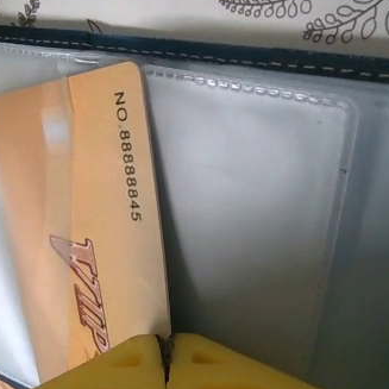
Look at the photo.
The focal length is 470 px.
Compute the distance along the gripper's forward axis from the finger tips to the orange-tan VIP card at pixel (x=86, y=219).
0.023 meters
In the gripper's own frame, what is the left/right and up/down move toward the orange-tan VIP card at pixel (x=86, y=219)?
0.018 meters to the left; 0.019 meters up
